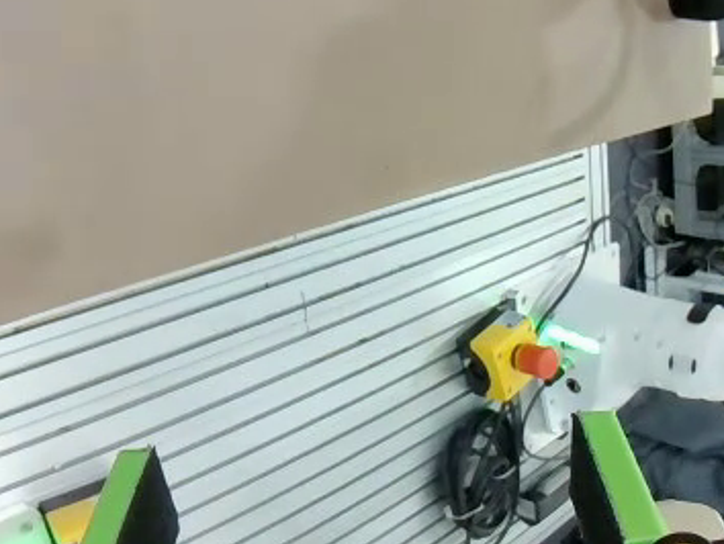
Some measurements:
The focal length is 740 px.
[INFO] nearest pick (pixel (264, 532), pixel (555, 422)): pixel (264, 532)
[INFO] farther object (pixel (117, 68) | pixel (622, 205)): pixel (622, 205)
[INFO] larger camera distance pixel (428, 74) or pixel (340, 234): pixel (340, 234)
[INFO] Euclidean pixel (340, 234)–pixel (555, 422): 433 millimetres
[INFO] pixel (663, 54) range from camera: 805 millimetres
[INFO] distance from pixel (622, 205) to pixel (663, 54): 1704 millimetres
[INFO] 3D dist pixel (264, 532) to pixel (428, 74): 470 millimetres
